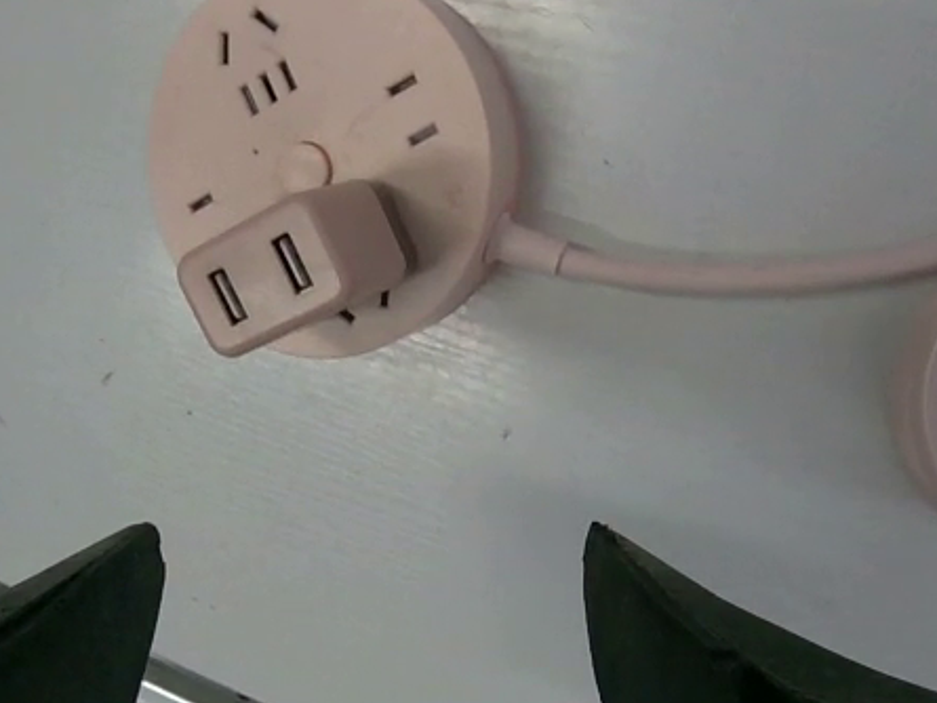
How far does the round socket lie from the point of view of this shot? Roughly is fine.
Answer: 21 centimeters
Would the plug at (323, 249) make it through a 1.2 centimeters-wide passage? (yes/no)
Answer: No
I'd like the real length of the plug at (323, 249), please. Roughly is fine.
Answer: 5 centimeters
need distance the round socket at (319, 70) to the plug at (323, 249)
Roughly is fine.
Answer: 6 centimeters
